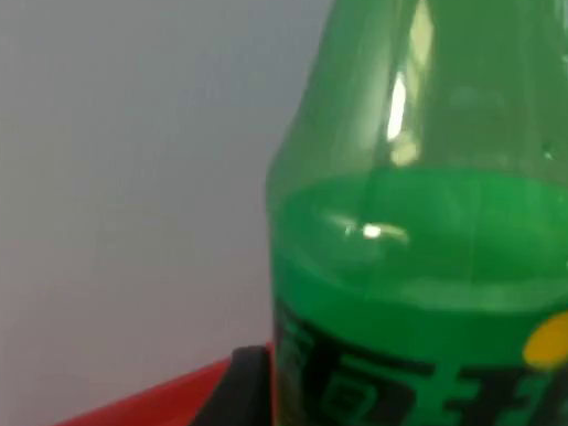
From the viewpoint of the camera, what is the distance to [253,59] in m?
0.26

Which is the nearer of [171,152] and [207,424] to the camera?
[207,424]

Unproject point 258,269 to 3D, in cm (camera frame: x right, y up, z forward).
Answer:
(-1.1, -2.5, 30.0)

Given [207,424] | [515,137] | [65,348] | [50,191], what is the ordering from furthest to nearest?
[515,137], [65,348], [50,191], [207,424]

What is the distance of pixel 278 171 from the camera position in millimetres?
289

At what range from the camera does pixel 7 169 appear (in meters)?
0.22

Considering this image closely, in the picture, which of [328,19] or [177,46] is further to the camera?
[328,19]

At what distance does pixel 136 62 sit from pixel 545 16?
22.4 cm

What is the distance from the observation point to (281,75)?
26.6 centimetres

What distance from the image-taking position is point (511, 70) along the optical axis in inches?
13.87

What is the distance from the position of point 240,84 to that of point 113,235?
0.245 ft

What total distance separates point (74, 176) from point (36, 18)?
5.4 centimetres

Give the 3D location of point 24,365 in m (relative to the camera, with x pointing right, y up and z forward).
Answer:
(-0.096, -0.056, 0.253)

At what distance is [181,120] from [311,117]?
66mm

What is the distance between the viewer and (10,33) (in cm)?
20.7

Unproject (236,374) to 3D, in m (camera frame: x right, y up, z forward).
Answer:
(-0.007, -0.025, 0.104)

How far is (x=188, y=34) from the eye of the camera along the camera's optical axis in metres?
0.24

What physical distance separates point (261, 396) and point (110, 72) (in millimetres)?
160

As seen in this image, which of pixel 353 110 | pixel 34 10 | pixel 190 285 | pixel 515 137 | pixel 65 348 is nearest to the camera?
pixel 34 10

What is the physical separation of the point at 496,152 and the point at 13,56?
0.25 metres

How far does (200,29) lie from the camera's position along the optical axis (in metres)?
0.24

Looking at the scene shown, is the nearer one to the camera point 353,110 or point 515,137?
point 353,110

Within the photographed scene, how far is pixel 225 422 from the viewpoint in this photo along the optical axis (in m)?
0.09
